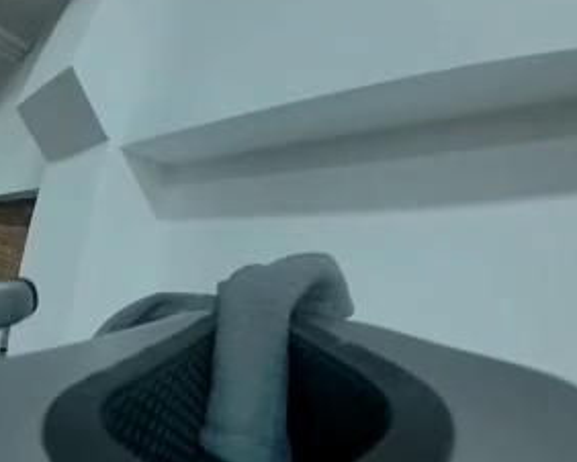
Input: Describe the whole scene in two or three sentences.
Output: The view looks toward a pale, bluish-white wall with a long recessed ledge and a grey square on it. In the foreground, a soft grey cloth hangs over the edge of a dark opening with a textured mesh surface, framed by a smooth grey surface. At the left edge there is a rounded metallic-looking object and a patch of brown.
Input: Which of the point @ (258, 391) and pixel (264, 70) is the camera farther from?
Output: Farther: pixel (264, 70)
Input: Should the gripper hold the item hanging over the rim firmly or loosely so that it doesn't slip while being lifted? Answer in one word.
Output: Firmly
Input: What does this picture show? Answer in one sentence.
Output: A soft grey piece of fabric is draped over the edge of a dark opening with a mesh-like texture, in front of a pale wall with a long recess.
